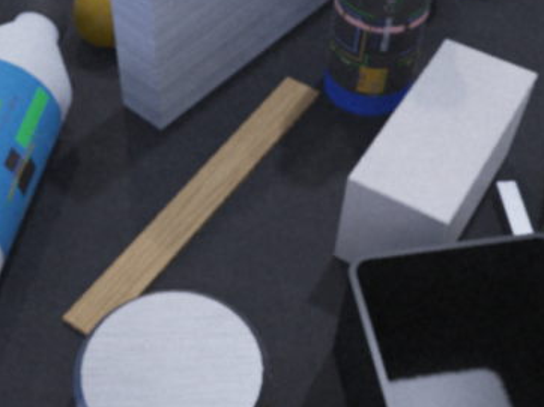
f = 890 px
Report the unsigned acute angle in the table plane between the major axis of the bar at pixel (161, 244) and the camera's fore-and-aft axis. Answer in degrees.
29
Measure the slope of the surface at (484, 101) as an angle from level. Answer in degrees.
0
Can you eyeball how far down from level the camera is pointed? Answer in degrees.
52
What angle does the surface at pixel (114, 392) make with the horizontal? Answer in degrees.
0
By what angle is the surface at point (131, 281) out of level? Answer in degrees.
0
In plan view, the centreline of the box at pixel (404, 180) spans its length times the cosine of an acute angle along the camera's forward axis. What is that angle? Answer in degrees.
27
